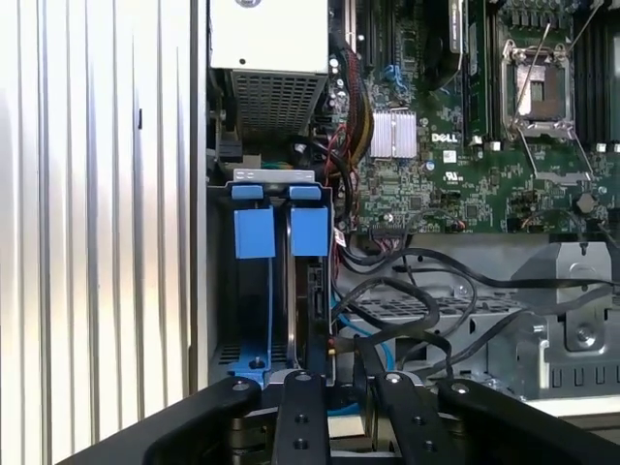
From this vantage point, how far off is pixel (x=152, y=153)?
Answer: approximately 34.8 centimetres
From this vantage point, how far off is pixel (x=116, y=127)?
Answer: approximately 34.2 centimetres
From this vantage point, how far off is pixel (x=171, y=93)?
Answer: approximately 35.3 centimetres
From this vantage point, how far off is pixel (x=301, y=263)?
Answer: approximately 21.2 centimetres
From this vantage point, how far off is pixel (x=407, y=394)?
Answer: approximately 10.2 centimetres
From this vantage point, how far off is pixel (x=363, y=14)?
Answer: approximately 35.5 centimetres
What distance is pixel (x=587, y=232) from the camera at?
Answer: approximately 38.6 centimetres
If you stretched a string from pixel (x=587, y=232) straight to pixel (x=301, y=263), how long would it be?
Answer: approximately 33.7 centimetres
